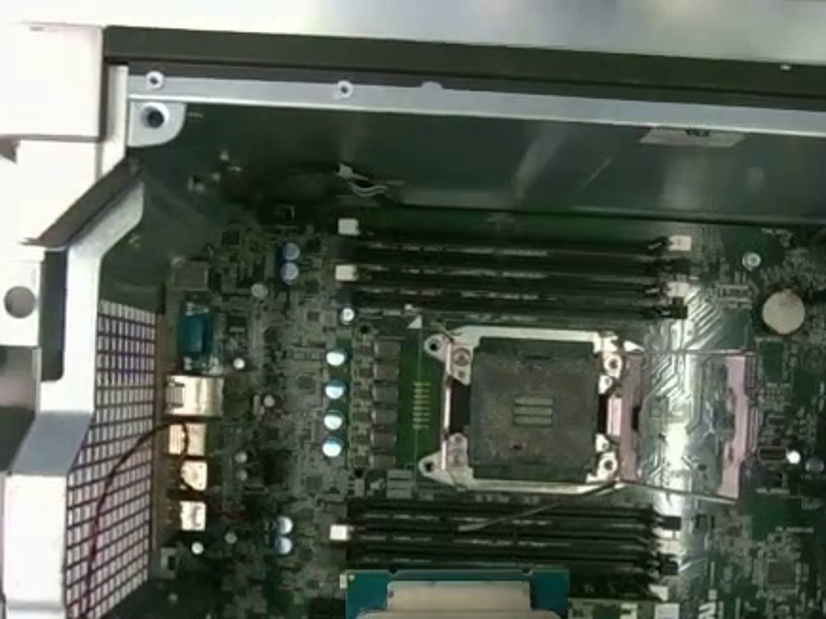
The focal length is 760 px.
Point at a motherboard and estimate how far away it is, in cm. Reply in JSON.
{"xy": [413, 390], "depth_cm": 35.0}
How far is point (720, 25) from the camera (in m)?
0.373
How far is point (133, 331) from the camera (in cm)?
28.6
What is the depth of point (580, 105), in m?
0.200
